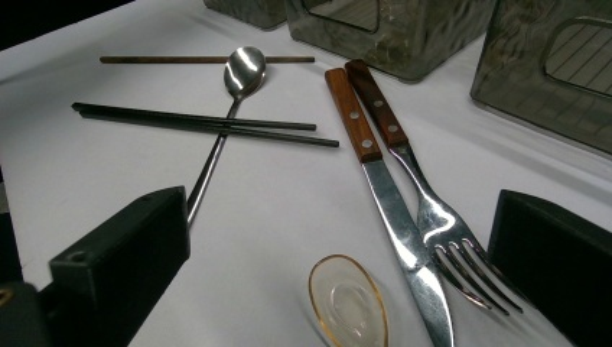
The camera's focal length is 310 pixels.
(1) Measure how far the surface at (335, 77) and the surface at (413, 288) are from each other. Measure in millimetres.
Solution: 157 mm
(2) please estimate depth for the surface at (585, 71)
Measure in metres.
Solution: 0.148 m
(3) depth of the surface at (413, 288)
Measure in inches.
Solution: 5.2 in
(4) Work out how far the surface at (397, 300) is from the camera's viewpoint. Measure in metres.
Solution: 0.132 m
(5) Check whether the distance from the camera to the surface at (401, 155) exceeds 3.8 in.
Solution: Yes
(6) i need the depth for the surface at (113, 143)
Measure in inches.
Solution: 9.6 in
